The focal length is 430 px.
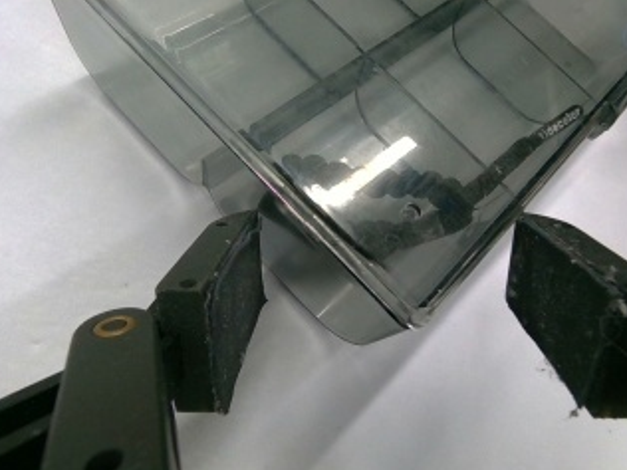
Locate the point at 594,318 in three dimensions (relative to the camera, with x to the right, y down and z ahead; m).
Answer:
(0.045, 0.013, 0.065)

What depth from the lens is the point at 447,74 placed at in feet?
0.542

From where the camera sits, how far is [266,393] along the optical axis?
115 mm

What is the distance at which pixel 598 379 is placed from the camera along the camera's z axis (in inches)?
2.57

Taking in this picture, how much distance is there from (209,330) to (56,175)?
3.38 inches

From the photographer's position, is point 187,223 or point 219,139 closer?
point 219,139

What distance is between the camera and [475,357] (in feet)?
0.432

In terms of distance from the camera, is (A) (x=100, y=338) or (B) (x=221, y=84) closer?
(A) (x=100, y=338)

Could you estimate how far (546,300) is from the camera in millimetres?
78

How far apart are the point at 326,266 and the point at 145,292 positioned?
0.056 metres

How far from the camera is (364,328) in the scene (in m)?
0.097

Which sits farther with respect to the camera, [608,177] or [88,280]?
[608,177]

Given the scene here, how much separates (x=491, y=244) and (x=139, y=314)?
6.3cm

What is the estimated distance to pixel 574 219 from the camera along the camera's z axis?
6.30 inches

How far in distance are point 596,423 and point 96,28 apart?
0.592 ft

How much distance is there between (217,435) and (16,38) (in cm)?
13.5

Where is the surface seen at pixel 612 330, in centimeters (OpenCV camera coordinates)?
(4.6, 1.5, 6.3)

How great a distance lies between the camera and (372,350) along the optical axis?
0.125 m

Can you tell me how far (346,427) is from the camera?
117mm

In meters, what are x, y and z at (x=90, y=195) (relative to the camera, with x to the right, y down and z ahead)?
(-0.063, -0.011, 0.126)

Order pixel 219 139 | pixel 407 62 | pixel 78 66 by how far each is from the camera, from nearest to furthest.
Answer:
pixel 219 139
pixel 78 66
pixel 407 62

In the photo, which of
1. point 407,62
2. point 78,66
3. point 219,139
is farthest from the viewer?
point 407,62

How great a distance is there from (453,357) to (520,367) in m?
0.024
